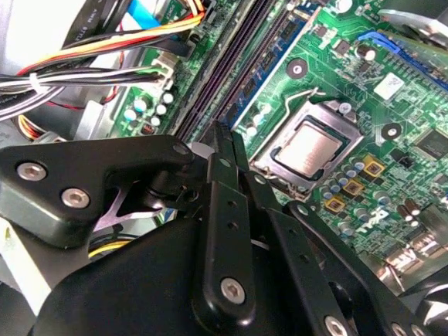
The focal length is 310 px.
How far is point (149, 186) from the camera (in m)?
0.113
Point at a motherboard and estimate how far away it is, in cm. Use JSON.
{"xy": [325, 71], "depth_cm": 17.6}
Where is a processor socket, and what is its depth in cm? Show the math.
Pixel: (310, 144)
Edges: (276, 177), (339, 114)
Apparent size = √((339 - 276)² + (177 - 114)²) = 89 px
Physical size ≈ 5.7 cm
Distance = focal length × physical size / apparent size = 310 × 5.7 / 89 = 19.9 cm
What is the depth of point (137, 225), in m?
0.268
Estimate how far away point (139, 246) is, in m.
0.074
